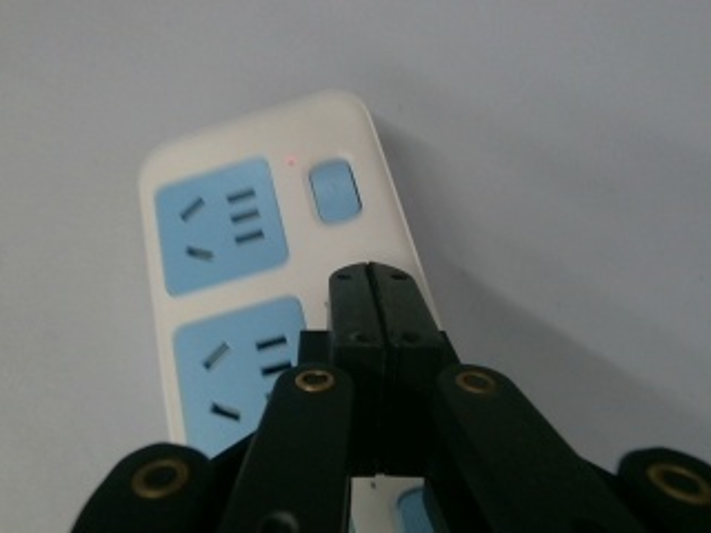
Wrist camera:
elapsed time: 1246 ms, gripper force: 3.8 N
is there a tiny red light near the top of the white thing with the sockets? yes, there's a small red light near the top.
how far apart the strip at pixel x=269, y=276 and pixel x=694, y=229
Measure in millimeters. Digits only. 122
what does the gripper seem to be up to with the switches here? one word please pressing
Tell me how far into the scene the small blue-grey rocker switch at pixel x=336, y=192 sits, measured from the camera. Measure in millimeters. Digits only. 128
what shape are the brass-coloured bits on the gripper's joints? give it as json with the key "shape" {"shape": "round"}
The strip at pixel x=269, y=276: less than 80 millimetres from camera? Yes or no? no
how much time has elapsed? 1246 ms
